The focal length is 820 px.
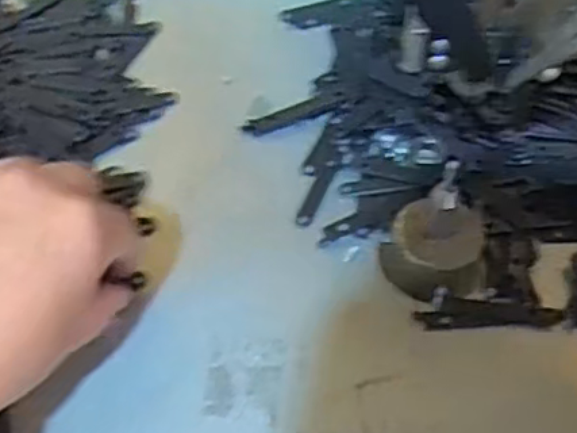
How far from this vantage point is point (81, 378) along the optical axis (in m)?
0.336

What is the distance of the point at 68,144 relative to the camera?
0.409 m

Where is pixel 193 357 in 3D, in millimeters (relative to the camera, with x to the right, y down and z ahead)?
(-39, 58, 342)

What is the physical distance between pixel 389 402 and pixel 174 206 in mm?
138

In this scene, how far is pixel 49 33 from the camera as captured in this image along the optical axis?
1.491ft

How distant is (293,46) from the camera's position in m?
0.458

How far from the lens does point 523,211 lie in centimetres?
38.3

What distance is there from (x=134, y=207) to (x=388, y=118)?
5.34 inches

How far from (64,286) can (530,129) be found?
0.805 ft

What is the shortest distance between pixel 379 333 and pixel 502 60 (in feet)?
0.435

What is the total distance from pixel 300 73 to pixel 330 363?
0.172 metres

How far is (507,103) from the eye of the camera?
41.9 cm

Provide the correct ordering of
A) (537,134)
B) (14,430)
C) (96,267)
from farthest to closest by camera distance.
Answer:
(537,134)
(14,430)
(96,267)

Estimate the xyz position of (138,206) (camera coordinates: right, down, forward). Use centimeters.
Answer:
(-7.0, -0.5, 38.9)

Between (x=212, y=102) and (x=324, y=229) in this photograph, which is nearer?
(x=324, y=229)

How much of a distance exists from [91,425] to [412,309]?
14.1cm

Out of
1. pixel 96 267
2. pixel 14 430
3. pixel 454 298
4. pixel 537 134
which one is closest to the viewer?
pixel 96 267

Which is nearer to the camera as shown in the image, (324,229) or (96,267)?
(96,267)

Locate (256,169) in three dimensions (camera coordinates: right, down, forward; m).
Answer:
(-0.016, -0.023, 0.407)

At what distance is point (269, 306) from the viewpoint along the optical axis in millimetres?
359

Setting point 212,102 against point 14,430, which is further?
point 212,102

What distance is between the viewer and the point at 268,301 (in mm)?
361

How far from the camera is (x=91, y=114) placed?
0.419m
